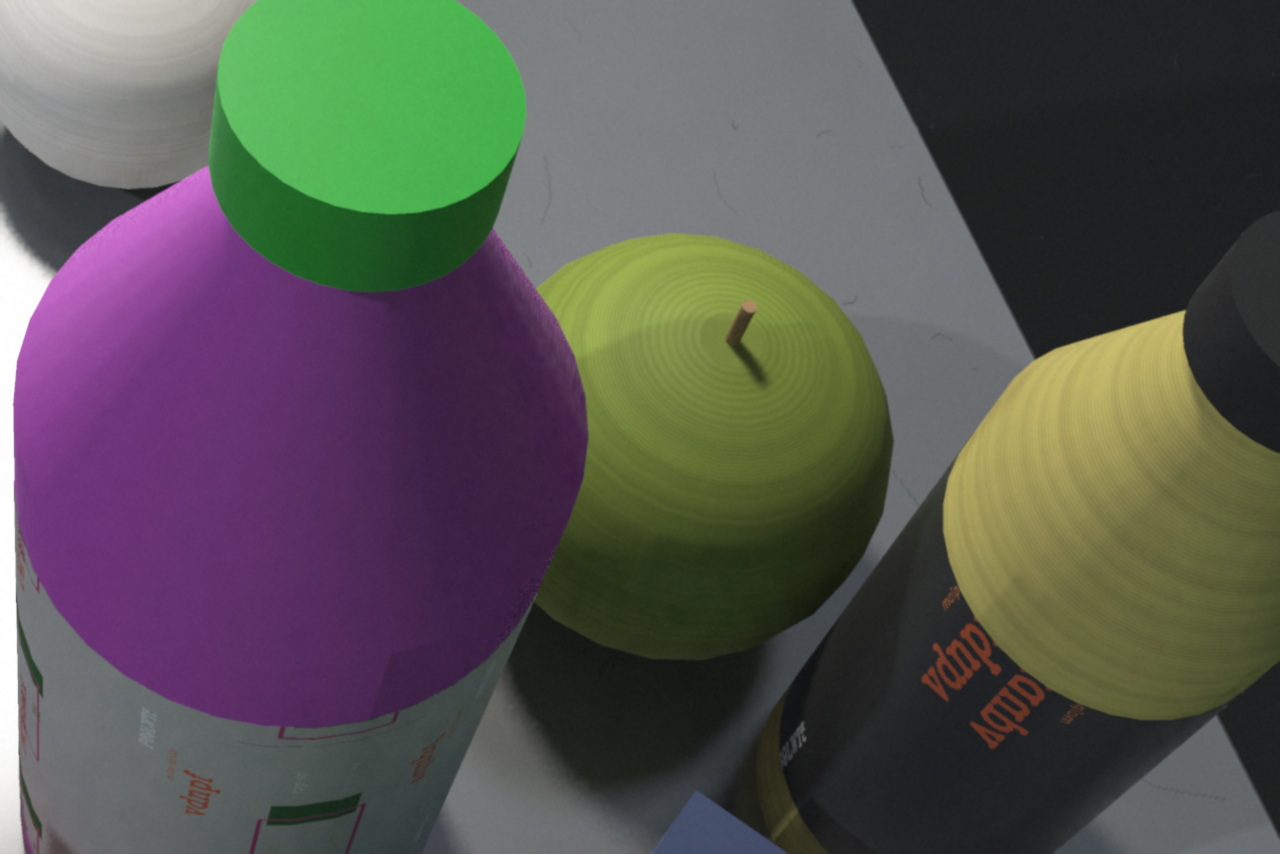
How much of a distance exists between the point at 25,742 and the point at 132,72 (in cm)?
13.3

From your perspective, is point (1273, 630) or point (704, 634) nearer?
point (1273, 630)

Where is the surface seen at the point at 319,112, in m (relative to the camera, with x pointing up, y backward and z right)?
(0.030, -0.201, -0.031)

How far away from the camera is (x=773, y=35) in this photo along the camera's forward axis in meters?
0.488

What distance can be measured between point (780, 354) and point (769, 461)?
1.9 cm

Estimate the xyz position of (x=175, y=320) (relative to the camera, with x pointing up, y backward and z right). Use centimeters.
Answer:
(1.1, -22.1, -4.9)

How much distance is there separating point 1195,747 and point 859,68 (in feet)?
0.572

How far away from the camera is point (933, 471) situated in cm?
43.5

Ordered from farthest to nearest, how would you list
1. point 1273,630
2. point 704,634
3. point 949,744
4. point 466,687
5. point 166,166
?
point 166,166, point 704,634, point 949,744, point 1273,630, point 466,687

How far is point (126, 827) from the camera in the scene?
28.9 centimetres

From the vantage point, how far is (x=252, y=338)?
8.51 inches

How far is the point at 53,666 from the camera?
0.265 meters

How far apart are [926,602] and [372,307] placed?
0.129 metres

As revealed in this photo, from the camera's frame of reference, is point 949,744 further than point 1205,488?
Yes

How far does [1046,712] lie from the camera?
11.96 inches

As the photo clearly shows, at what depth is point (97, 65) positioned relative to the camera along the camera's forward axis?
1.244ft

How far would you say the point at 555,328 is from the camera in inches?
10.09
